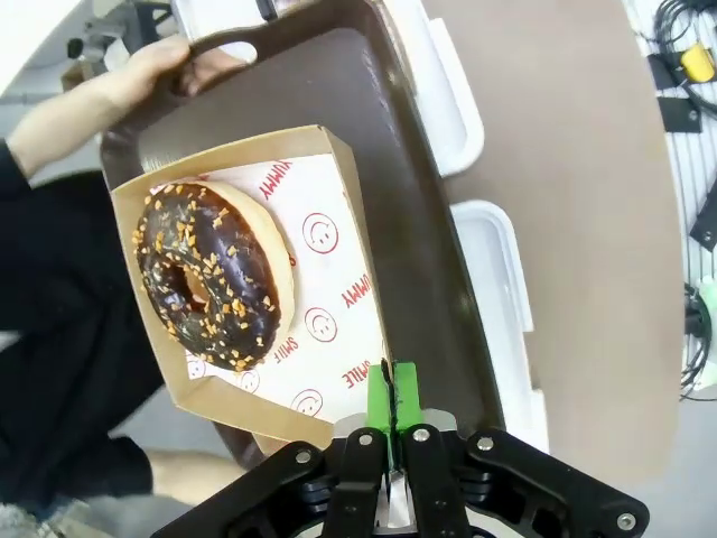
In camera coordinates, the spot at x=615, y=433 has a depth of 21 inches.
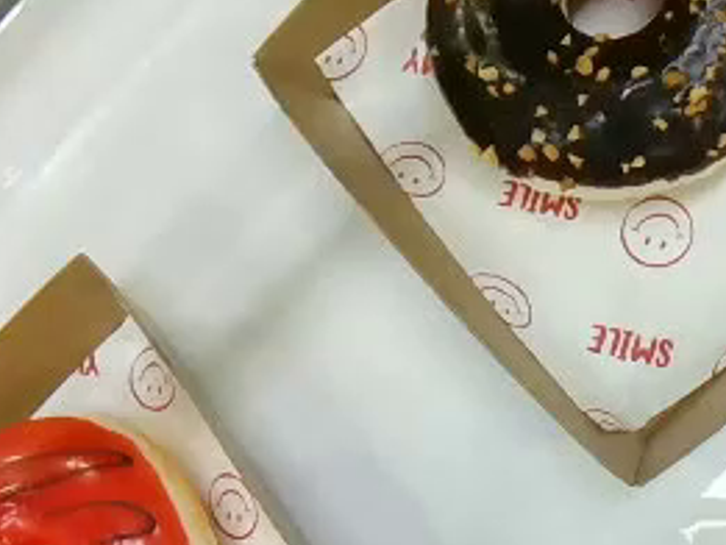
In camera coordinates, the spot at x=460, y=76 has a depth of 9 inches.
